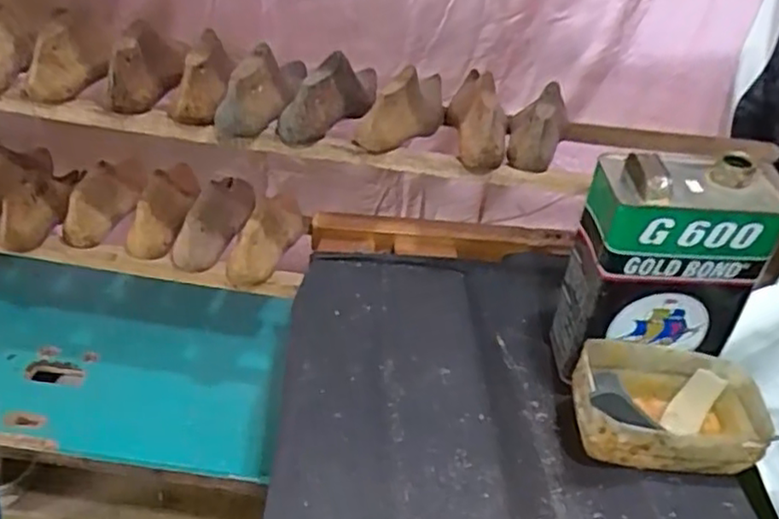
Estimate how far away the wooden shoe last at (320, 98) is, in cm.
81.0
